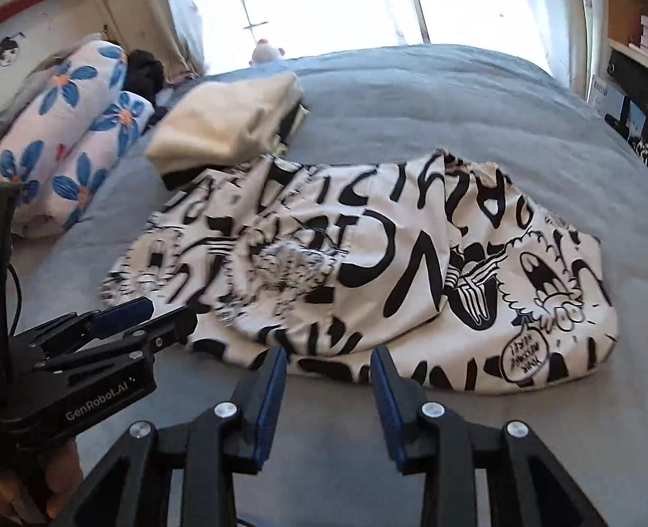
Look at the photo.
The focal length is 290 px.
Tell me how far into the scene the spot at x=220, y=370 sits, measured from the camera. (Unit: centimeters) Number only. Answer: 27.0
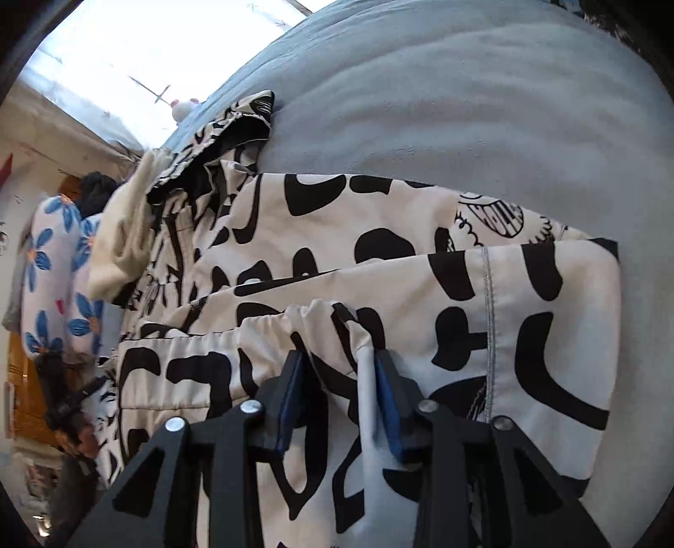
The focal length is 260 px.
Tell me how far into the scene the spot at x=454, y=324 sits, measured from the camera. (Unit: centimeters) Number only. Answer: 10.2
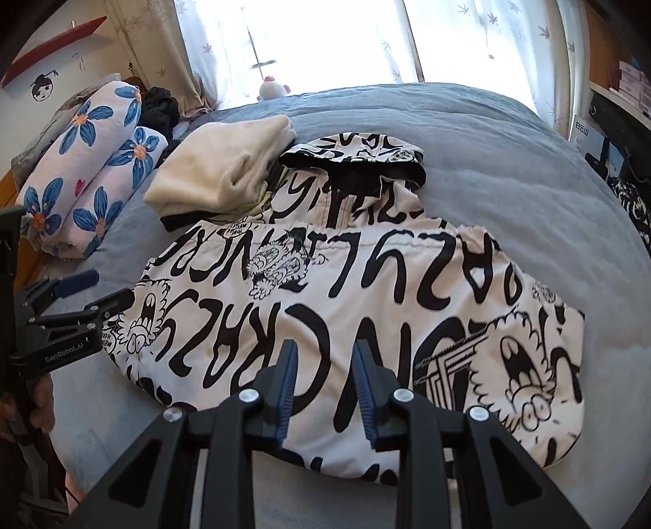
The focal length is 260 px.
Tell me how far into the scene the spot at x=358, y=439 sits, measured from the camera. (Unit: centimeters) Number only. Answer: 17.2
